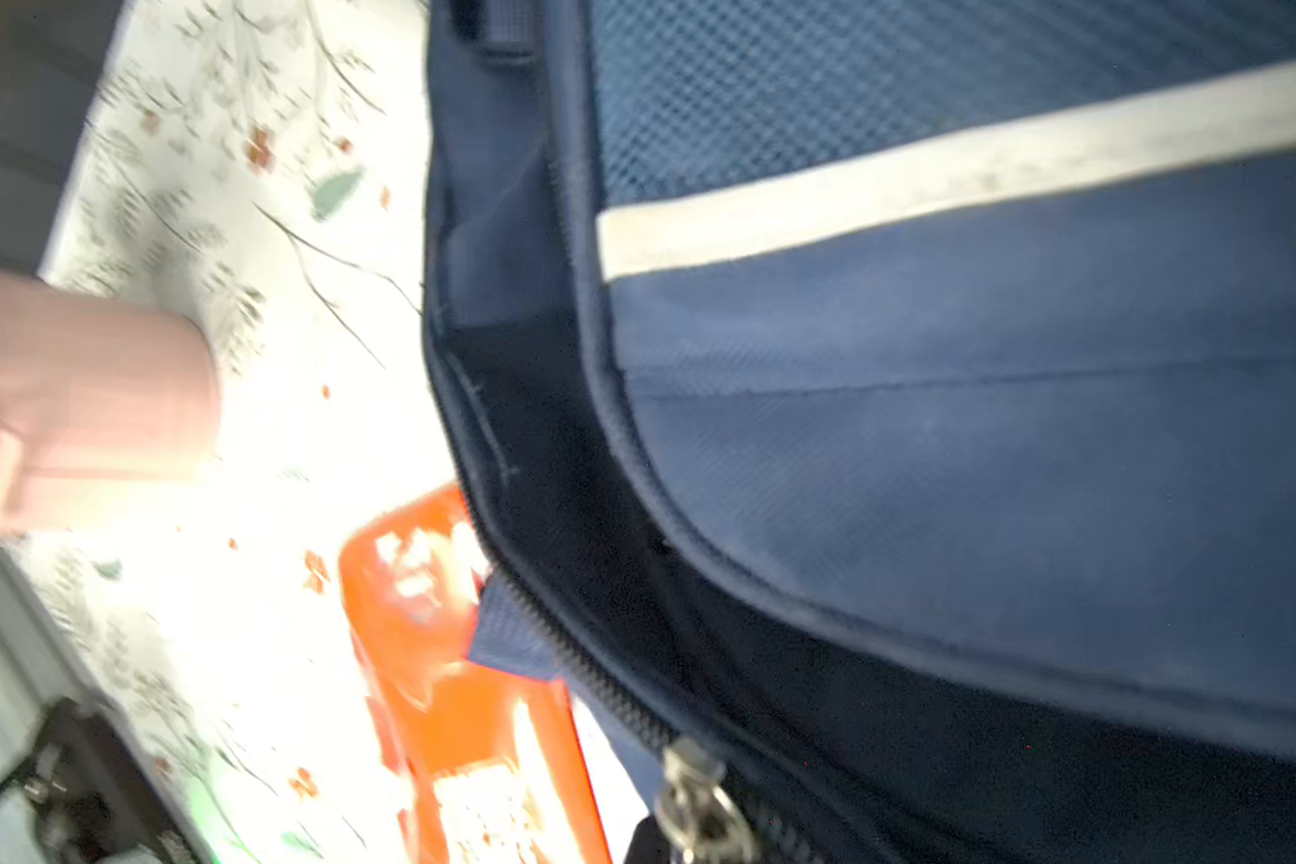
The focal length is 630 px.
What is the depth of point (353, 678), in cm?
23.1
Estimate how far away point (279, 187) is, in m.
0.25
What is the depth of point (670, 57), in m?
0.07
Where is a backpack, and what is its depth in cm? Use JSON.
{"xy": [1020, 340], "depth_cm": 5.8}
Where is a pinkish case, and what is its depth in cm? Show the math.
Position in the image: (27, 406)
Endpoints: (25, 279), (25, 530)
Size in the image = 530 - 279 = 251 px
True size ~ 8.2 cm
Distance = focal length * true size / size in the image = 630 * 8.2 / 251 = 20.6 cm
